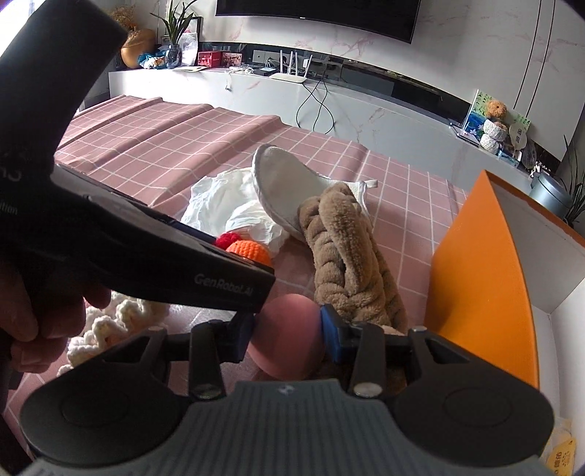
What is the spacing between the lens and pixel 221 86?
1.42 m

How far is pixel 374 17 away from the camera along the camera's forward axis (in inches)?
39.28

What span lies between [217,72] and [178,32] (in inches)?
20.96

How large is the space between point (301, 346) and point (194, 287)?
0.161ft

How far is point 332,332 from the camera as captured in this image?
0.325 ft

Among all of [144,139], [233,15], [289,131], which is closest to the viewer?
[144,139]

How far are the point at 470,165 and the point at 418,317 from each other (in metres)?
1.29

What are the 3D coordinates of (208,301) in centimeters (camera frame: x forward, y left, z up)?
(10.4, 3.3, -2.5)

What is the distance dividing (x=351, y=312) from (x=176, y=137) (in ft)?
1.29

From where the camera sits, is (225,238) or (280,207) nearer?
(225,238)

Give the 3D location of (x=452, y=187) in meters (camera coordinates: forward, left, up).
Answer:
(0.415, -0.278, 0.090)

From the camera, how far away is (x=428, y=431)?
43 mm

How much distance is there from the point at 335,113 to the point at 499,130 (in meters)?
0.88

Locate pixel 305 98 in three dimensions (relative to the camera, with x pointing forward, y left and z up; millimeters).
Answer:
(1295, -70, 725)

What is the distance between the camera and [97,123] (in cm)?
43.6

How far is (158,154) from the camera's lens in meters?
0.35

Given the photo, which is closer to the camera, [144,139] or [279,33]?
[144,139]

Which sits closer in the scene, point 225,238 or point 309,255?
point 225,238

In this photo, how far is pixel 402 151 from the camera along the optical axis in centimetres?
126.7

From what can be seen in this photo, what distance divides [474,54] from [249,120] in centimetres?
136.9

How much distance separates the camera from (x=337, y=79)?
1.38m

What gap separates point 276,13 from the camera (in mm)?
1151

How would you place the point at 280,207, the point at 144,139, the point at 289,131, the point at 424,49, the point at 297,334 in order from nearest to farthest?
the point at 297,334 → the point at 280,207 → the point at 144,139 → the point at 289,131 → the point at 424,49
